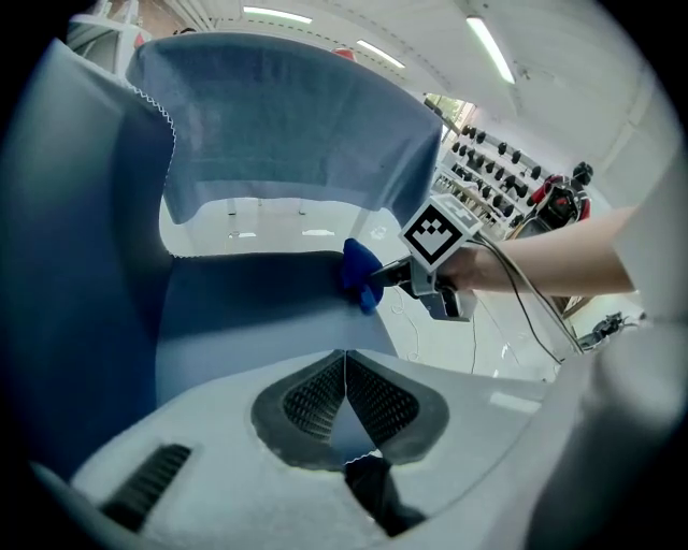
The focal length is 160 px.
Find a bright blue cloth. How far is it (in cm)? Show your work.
Position in the image: (359, 264)
Opposite edges: (361, 244), (361, 309)
Span in pixels = 309 − 244 = 65 px
Physical span ≈ 12.9 cm
Depth = focal length × physical span ÷ span in pixels = 160 × 12.9 ÷ 65 = 31.8 cm
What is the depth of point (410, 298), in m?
0.947
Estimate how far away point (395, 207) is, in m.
0.461
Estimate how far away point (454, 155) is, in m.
2.039
